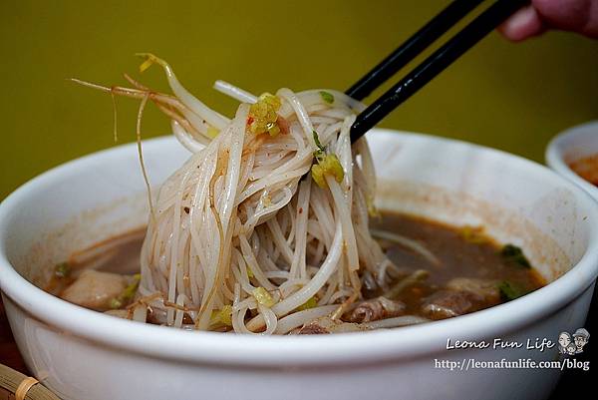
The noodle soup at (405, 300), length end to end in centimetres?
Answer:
15.5 centimetres
